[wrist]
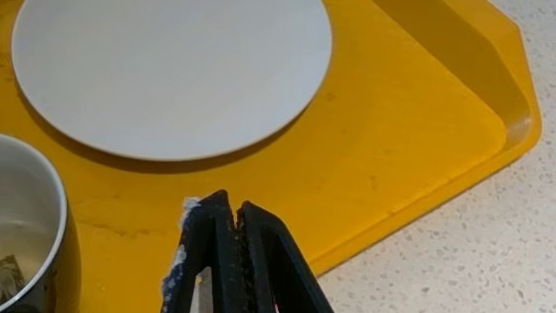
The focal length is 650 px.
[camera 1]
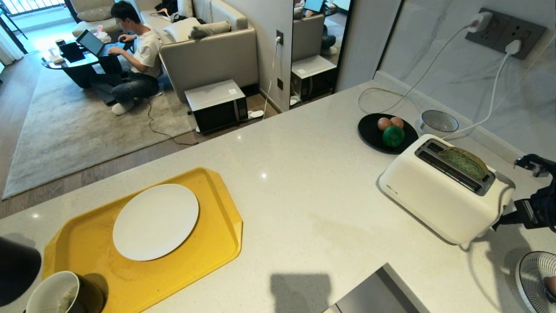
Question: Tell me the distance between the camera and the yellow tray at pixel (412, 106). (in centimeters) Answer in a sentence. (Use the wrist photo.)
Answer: The camera's distance to the yellow tray at pixel (412, 106) comes out to 43.4 cm.

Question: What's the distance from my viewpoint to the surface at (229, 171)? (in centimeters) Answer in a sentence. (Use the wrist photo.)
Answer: Seen from the camera, the surface at (229, 171) lies at a depth of 38.6 cm.

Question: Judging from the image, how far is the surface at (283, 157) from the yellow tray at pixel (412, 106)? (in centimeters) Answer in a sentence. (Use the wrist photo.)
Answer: The estimated distance from the yellow tray at pixel (412, 106) to the surface at (283, 157) is 9.3 cm.

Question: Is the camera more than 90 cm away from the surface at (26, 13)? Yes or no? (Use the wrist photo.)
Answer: No

